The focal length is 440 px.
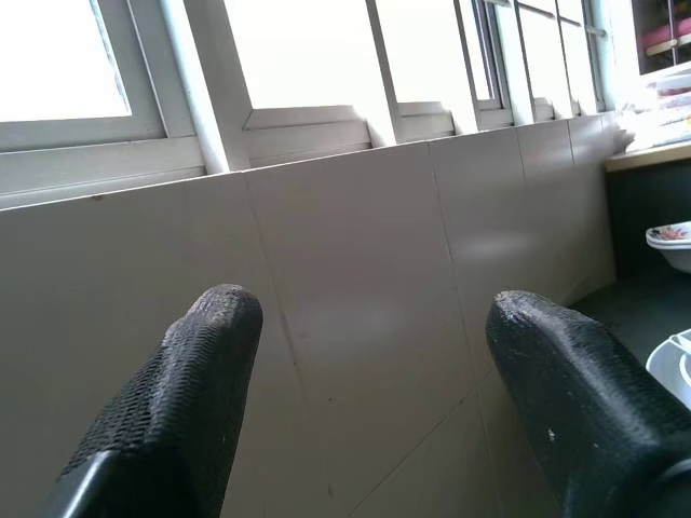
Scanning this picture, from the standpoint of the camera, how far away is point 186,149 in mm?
323

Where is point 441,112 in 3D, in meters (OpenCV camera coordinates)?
(0.129, -0.198, 0.589)

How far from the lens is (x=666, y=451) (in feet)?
0.18

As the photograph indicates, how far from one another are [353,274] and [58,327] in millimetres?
187

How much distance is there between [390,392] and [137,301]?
210 millimetres

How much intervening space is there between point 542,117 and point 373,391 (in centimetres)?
73.5

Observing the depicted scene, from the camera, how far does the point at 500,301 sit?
9.4cm

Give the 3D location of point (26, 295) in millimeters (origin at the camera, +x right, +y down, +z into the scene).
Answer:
(-131, 15, 181)

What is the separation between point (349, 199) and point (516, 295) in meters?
0.24

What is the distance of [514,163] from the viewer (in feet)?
1.75

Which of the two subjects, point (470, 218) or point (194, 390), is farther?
point (470, 218)

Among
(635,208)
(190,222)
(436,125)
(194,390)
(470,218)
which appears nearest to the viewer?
(194,390)

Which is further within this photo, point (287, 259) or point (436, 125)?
point (436, 125)

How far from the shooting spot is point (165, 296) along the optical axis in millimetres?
223

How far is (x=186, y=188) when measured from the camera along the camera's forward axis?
9.16 inches

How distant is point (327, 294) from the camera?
11.99 inches

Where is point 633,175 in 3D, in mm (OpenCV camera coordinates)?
(527, -155, 795)

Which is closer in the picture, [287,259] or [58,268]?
[58,268]

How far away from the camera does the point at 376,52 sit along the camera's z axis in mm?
438

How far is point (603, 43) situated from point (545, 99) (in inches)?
16.21

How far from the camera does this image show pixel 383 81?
1.459 ft

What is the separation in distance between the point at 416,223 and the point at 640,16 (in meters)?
1.10

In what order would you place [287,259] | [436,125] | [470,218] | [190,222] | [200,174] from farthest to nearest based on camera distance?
[436,125] > [470,218] > [200,174] > [287,259] > [190,222]
